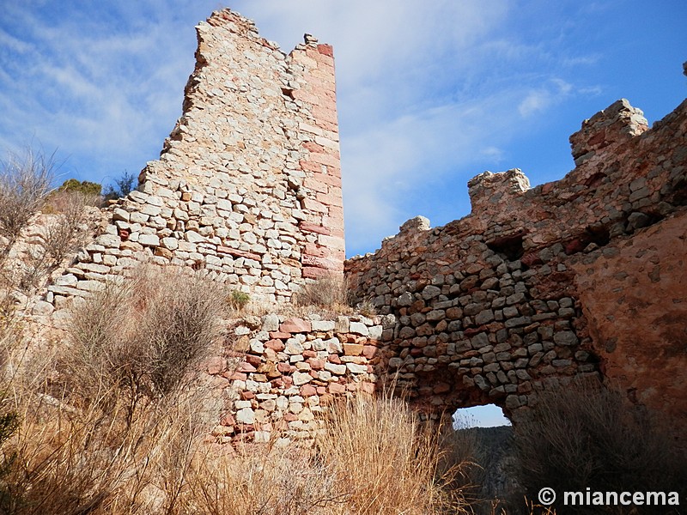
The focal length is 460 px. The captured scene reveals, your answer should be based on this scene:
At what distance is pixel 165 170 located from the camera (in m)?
7.54

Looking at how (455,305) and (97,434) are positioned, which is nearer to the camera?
(97,434)

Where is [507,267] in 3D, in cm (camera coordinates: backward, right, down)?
(-614, 219, 13)

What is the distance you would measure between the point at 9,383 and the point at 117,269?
3.48 m

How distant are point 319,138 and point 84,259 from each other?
5252mm

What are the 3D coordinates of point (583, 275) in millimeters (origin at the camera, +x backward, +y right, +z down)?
(-5422, 2823, 207)

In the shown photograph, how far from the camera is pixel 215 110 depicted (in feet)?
28.0

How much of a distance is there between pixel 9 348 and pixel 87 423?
1601 millimetres

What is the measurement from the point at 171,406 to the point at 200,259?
12.3ft

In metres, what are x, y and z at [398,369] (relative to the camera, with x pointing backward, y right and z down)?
(-6.20, 0.73, 1.51)

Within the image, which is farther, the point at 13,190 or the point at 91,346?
the point at 13,190

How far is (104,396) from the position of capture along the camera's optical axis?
3.49 m

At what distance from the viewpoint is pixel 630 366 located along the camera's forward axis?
4750 mm

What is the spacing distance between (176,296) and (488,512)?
160 inches

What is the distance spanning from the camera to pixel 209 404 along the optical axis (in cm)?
484

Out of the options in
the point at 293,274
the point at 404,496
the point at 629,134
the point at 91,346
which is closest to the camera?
the point at 404,496

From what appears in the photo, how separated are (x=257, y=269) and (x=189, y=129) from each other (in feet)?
9.07

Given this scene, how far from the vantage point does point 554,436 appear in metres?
4.22

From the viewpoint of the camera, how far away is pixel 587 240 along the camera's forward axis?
5.69m

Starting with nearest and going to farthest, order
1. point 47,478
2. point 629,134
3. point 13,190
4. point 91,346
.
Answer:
1. point 47,478
2. point 91,346
3. point 629,134
4. point 13,190

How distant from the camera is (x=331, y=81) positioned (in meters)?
10.4

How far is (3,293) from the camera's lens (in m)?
5.38

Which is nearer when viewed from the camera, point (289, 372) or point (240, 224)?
point (289, 372)
